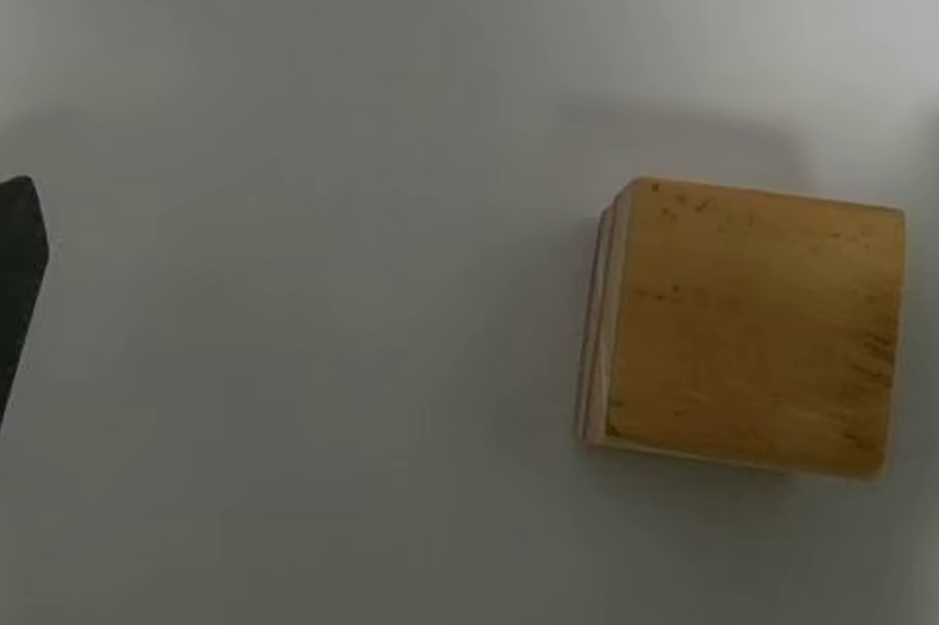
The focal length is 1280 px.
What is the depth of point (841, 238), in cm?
12.6
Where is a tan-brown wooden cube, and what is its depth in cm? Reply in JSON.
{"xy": [745, 330], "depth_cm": 12.4}
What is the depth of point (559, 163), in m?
0.155
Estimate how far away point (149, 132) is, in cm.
15.2
